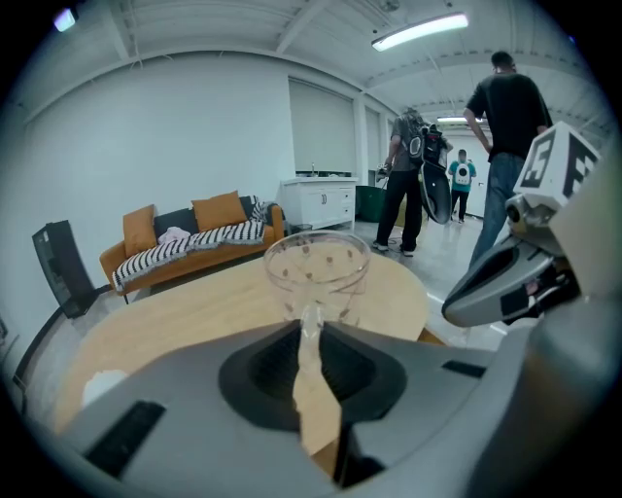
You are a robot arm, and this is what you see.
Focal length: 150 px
Prompt: Which is closer: pixel (362, 230), pixel (276, 188)?
[A] pixel (362, 230)
[B] pixel (276, 188)
Response: B

Prompt: Which is closer: pixel (228, 231), the orange sofa at (189, 266)?
[A] the orange sofa at (189, 266)
[B] pixel (228, 231)
Response: A

Prompt: Which is closer: pixel (265, 170), pixel (207, 207)?
[A] pixel (207, 207)
[B] pixel (265, 170)
Response: A

Prompt: Which is closer: pixel (209, 195), pixel (193, 301)?
[A] pixel (193, 301)
[B] pixel (209, 195)
Response: A

Prompt: Distance between pixel (265, 170) and the orange sofa at (189, 266) please
[A] 0.9 m
[B] 0.5 m
[C] 1.5 m
[D] 2.4 m
Response: C

Prompt: Report the point-to-point distance between pixel (228, 231) and pixel (276, 188).
[A] 1.0 m
[B] 0.5 m
Response: A

